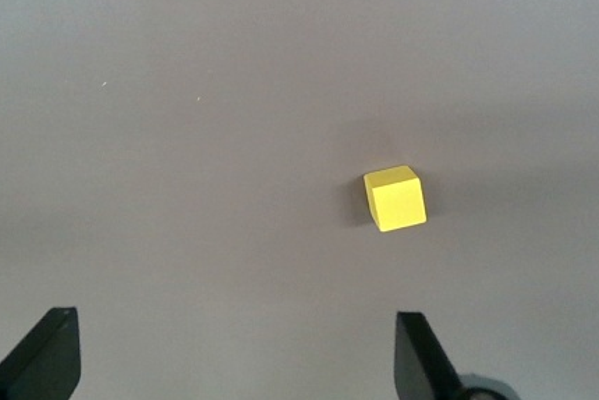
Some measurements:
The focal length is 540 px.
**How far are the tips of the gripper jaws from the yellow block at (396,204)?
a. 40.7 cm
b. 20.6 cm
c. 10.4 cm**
a.

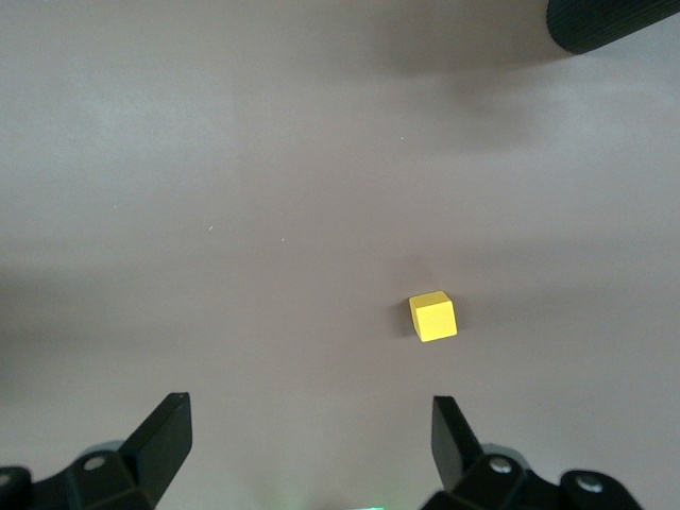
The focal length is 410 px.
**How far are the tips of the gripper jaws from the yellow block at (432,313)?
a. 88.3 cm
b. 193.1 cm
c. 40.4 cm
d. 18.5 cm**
c.

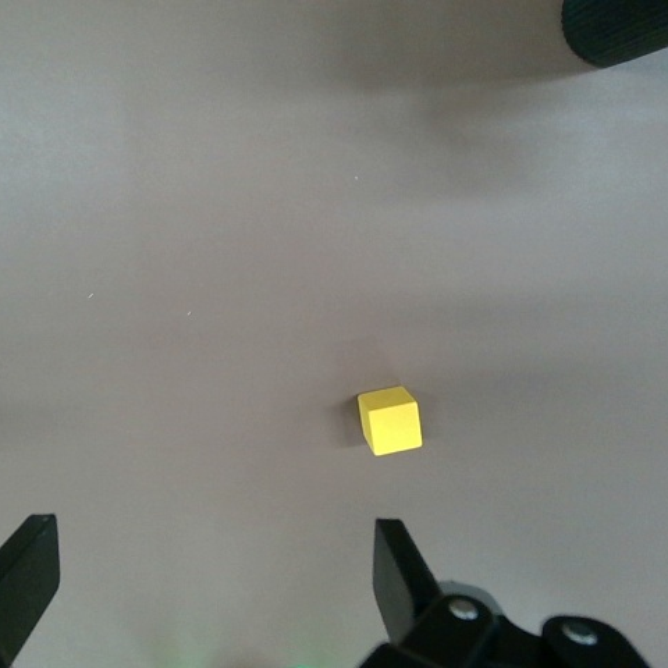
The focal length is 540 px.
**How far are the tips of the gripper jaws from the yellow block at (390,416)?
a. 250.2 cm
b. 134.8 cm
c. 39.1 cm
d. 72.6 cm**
c.

